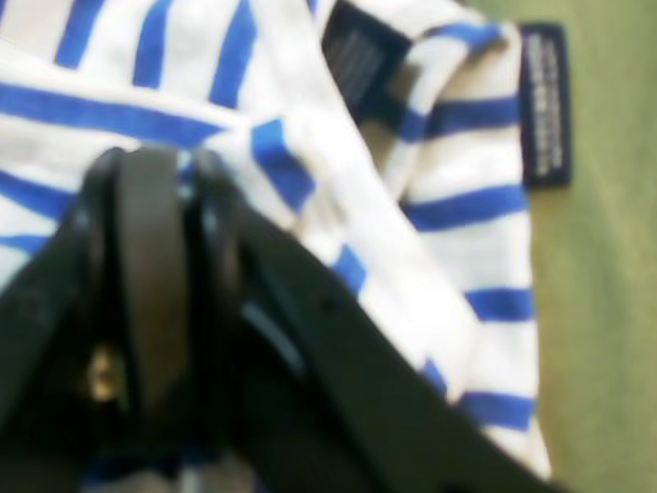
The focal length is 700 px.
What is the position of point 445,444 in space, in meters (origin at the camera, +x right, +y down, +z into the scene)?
(0.010, 0.018, 0.068)

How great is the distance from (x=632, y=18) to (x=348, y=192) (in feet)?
0.28

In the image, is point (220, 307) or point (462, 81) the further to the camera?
point (462, 81)

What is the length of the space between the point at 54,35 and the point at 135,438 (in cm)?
7.7

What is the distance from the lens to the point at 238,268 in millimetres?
94

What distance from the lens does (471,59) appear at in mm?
145

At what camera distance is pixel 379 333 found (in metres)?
0.08

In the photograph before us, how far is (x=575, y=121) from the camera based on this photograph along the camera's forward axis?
0.16 metres

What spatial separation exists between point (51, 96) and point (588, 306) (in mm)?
113

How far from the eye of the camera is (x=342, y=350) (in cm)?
7.9

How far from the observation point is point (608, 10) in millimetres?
166

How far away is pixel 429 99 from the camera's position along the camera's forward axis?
142mm

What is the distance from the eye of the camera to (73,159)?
120 mm

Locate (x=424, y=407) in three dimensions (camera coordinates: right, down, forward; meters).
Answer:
(0.009, 0.016, 0.072)

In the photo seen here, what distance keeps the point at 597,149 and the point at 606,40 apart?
2.4 cm

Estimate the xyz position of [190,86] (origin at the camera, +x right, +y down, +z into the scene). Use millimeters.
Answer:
(-25, -29, 124)

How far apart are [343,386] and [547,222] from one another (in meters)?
0.10

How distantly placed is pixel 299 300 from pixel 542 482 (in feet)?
0.11

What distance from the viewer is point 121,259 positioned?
0.09m

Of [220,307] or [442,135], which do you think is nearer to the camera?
[220,307]
